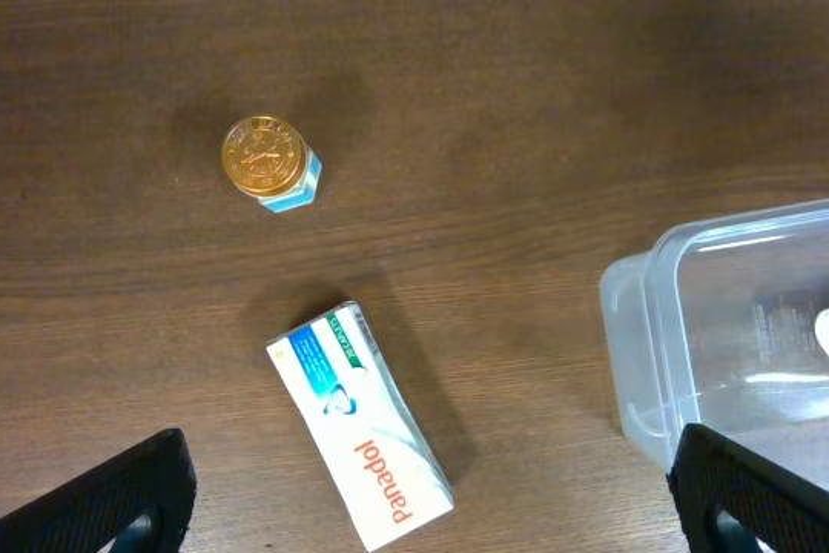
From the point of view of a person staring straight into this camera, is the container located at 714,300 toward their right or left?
left
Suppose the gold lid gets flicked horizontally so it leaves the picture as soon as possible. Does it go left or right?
left
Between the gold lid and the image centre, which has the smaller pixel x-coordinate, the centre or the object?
the object
